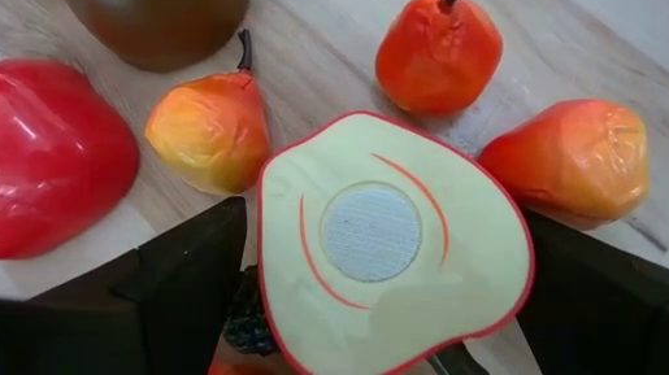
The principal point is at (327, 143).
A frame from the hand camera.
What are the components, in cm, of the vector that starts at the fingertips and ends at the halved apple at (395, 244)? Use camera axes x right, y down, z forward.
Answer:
(0.3, 0.2, -2.5)
